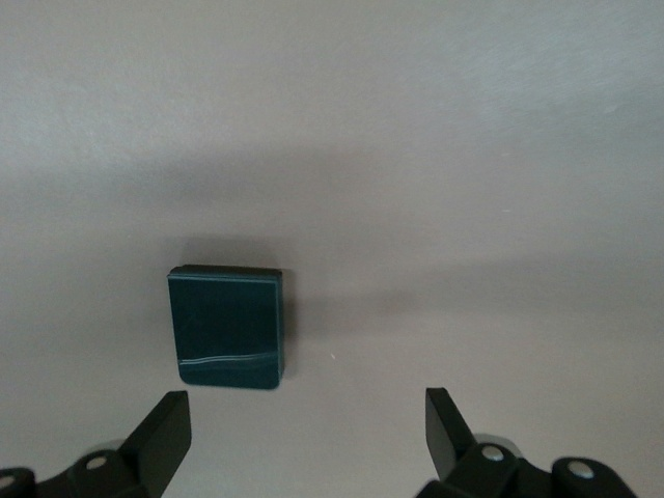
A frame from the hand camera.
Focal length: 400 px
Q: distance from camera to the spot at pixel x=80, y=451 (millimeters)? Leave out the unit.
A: 327
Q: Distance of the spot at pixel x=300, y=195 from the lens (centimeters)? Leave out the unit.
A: 25.0
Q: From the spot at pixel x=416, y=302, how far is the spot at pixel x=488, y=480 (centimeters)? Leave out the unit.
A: 17.3
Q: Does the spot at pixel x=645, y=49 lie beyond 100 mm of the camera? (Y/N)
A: Y.
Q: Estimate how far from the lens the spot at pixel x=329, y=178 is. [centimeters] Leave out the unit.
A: 24.5
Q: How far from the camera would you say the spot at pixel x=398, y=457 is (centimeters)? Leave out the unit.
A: 30.3
